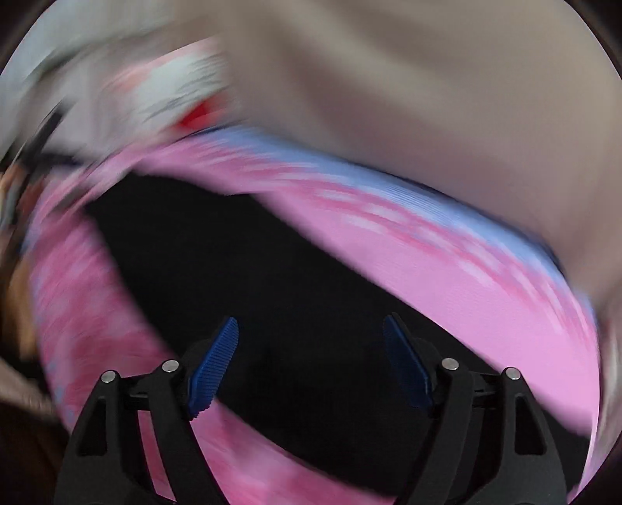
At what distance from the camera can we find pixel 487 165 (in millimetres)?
290

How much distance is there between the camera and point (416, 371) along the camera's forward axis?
75 mm

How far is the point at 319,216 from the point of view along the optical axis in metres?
0.354

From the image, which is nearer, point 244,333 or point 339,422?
point 339,422

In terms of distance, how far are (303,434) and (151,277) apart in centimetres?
22.4

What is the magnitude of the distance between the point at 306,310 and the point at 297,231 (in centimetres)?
12.7

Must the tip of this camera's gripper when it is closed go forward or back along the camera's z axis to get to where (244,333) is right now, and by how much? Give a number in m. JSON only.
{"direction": "forward", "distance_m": 0.068}

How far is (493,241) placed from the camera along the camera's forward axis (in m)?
0.338

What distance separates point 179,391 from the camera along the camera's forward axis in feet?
0.200

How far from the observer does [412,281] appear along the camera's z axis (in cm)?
26.6

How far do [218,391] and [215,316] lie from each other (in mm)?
73

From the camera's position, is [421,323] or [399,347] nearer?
[399,347]

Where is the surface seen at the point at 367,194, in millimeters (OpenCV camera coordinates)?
(102, -108, 420)

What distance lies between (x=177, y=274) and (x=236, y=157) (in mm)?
379

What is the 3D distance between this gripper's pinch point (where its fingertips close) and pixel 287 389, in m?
0.080

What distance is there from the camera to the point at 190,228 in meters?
0.296

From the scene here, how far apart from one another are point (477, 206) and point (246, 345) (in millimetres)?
450

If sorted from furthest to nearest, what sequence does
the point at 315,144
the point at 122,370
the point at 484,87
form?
1. the point at 315,144
2. the point at 484,87
3. the point at 122,370

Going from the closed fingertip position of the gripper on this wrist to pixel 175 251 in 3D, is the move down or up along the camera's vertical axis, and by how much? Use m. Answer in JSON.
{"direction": "up", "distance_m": 0.039}

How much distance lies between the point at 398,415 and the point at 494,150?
37.8cm

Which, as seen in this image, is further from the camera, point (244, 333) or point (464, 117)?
point (464, 117)

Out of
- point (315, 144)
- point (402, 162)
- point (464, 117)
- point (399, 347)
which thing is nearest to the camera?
point (399, 347)

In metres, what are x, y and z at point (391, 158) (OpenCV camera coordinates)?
(0.152, -0.183, 0.417)

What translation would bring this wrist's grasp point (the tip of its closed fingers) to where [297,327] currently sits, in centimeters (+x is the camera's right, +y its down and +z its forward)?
(-1.4, 3.0, 7.9)

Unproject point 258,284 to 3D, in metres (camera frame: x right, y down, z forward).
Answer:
(-0.055, 0.032, 0.241)

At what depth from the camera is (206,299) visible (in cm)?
21.8

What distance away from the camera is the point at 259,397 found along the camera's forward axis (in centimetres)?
15.6
